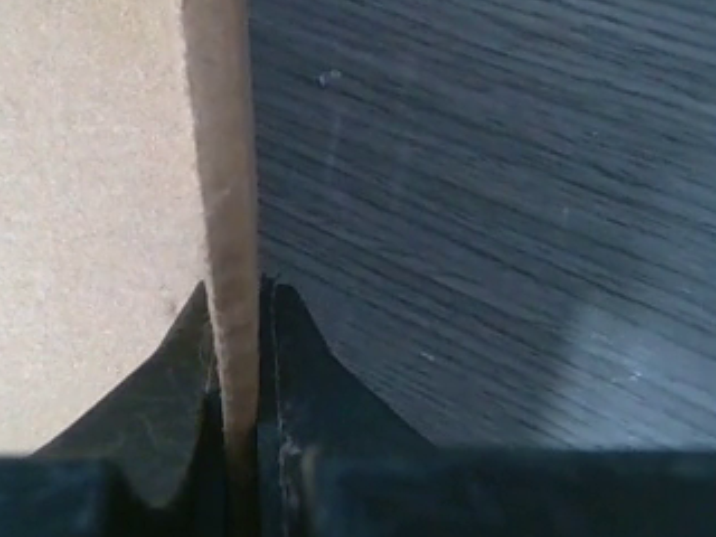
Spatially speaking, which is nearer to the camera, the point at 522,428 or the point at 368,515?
the point at 368,515

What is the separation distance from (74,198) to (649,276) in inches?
3.71

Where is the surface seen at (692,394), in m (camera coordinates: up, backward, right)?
(-0.020, -0.152, 0.054)

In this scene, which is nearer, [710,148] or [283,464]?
[283,464]

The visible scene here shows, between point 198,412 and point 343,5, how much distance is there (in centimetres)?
8.7

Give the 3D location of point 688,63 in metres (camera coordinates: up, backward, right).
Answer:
(0.029, -0.129, 0.047)

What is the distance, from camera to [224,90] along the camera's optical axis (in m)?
0.080

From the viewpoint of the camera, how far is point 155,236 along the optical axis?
146 millimetres

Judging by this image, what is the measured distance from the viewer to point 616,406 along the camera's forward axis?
16.0 centimetres

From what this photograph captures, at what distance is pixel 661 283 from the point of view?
146 millimetres

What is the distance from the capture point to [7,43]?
0.129m

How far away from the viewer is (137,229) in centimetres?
14.5

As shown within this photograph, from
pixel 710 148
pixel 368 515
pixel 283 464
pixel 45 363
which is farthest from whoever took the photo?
pixel 45 363

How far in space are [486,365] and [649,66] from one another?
6.4cm

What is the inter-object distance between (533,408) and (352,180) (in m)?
0.053

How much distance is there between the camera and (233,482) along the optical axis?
0.302 feet

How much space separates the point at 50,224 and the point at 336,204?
5.4 cm

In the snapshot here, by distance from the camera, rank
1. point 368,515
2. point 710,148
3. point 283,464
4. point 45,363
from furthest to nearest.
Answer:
point 45,363
point 710,148
point 283,464
point 368,515

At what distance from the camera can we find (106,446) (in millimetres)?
79

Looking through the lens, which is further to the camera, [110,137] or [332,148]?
[332,148]

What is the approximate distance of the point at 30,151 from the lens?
0.453 ft

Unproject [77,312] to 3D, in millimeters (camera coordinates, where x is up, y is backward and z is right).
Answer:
(-8, -153, -50)

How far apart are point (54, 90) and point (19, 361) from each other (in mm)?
53
